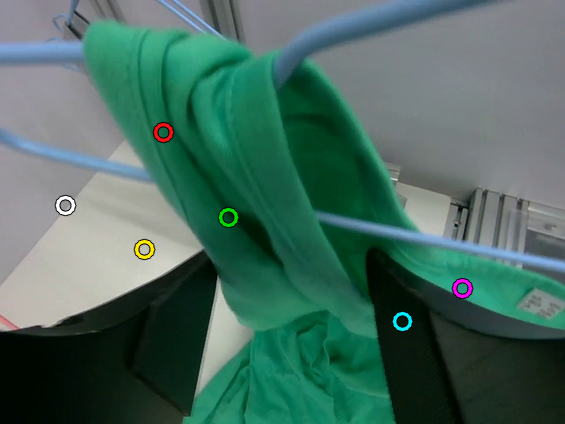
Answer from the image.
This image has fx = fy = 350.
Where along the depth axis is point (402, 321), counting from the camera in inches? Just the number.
4
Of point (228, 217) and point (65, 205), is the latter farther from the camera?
Yes.
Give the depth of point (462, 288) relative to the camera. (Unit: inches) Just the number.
6
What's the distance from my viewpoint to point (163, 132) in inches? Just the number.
4
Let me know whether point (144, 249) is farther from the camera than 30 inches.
No.
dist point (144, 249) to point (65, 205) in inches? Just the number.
8
